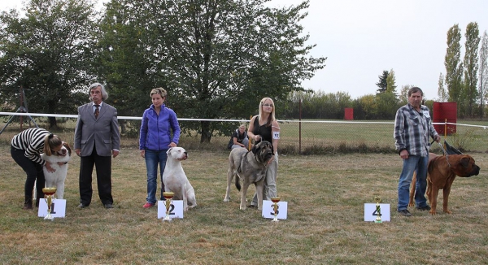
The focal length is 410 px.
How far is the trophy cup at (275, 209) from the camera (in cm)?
493.4
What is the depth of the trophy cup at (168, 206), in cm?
489.8
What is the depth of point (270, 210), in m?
5.055
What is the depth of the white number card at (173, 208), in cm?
501.2
